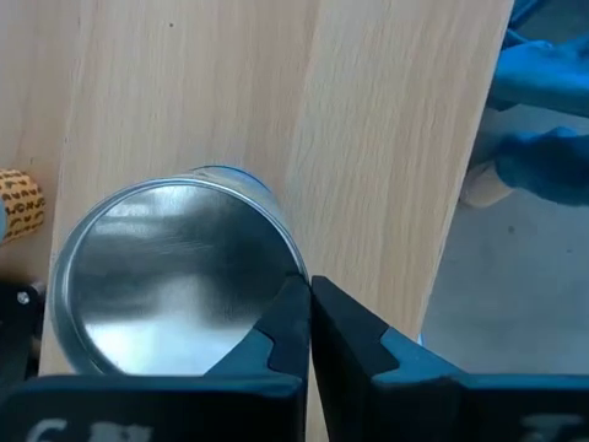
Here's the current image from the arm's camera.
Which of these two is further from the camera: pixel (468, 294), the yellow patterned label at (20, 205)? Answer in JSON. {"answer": "pixel (468, 294)"}
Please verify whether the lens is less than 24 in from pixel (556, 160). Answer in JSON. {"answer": false}
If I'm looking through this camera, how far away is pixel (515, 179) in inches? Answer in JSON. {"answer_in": 43.5}
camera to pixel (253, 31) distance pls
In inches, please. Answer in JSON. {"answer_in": 7.2}
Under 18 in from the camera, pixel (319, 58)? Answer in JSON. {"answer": true}
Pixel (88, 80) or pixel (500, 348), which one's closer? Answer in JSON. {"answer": "pixel (88, 80)"}
